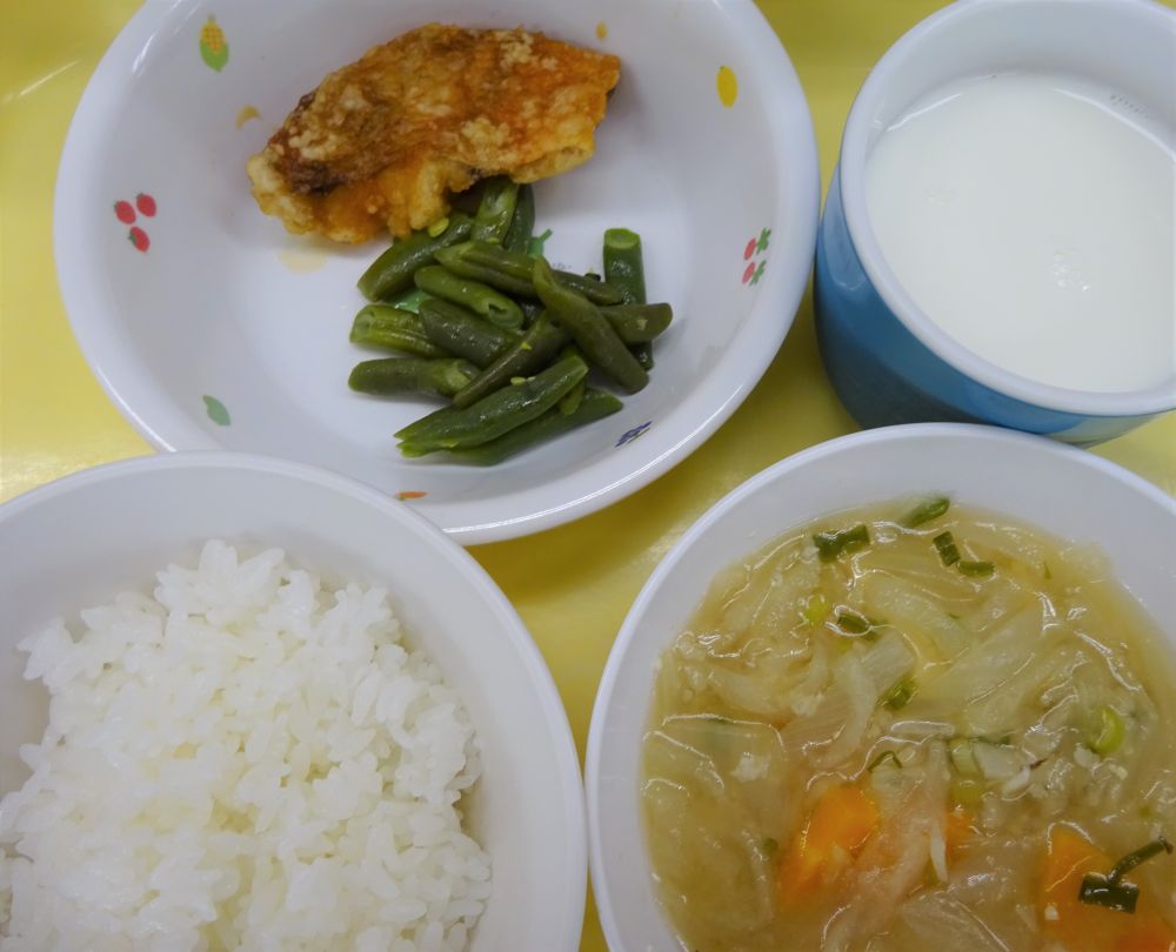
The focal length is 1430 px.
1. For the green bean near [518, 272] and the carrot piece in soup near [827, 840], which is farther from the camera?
Seen from the camera, of the green bean near [518, 272] and the carrot piece in soup near [827, 840] the further one is the green bean.
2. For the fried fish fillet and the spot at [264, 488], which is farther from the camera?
Seen from the camera, of the fried fish fillet and the spot at [264, 488] the further one is the fried fish fillet.
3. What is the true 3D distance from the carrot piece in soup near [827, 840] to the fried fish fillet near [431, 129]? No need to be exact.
Between the carrot piece in soup near [827, 840] and the fried fish fillet near [431, 129], the distance is 17 centimeters.
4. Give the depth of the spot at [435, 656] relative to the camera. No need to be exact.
Looking through the camera, the spot at [435, 656] is about 26 centimeters away.
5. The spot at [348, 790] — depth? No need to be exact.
The spot at [348, 790] lies at roughly 25 centimeters from the camera.
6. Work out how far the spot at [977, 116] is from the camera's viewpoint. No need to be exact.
The estimated depth of the spot at [977, 116] from the camera is 28 centimeters.
